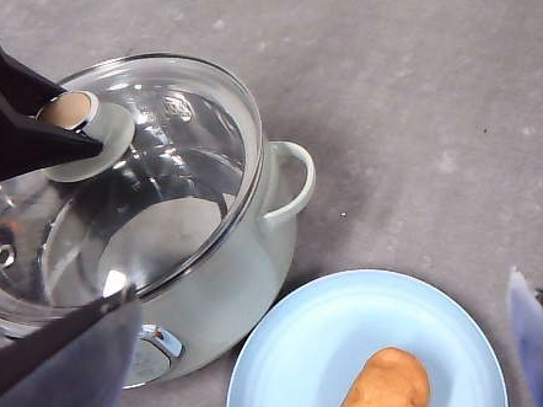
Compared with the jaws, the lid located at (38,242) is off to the left.
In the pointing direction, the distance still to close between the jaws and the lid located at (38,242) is twelve inches.
